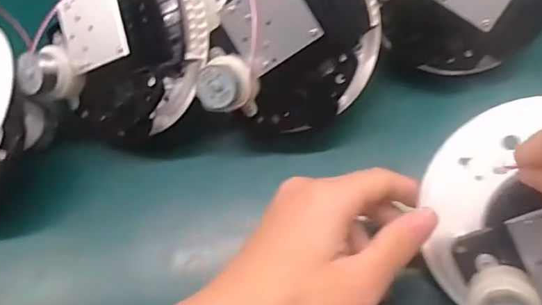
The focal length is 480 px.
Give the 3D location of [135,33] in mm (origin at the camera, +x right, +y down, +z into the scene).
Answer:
(-78, -71, 296)

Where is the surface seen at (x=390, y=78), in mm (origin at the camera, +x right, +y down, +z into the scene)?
(84, -51, 321)

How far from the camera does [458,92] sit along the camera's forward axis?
0.32m

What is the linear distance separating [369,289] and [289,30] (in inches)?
5.66

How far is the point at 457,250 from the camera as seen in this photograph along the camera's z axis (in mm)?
226

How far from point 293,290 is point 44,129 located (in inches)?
8.41

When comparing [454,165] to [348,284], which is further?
[454,165]

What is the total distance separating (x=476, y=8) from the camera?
10.48 inches

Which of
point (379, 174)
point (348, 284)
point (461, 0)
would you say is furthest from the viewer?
point (461, 0)

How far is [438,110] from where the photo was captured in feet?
1.08

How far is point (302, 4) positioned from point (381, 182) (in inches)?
4.20

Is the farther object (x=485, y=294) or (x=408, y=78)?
(x=408, y=78)

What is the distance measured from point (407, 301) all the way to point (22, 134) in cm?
25.8

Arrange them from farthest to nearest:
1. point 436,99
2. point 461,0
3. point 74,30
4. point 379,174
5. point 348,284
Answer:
point 436,99
point 74,30
point 461,0
point 379,174
point 348,284

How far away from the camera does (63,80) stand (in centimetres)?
30.2

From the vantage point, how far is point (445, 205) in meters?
0.24

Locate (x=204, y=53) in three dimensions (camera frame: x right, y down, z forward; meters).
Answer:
(-0.037, -0.059, 0.287)

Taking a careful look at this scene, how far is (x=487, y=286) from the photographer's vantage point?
0.21m

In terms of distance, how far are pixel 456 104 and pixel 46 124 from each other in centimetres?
27.5

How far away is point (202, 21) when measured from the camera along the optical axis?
283 mm

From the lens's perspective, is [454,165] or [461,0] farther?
[461,0]

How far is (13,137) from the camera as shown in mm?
312

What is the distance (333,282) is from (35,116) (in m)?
0.23
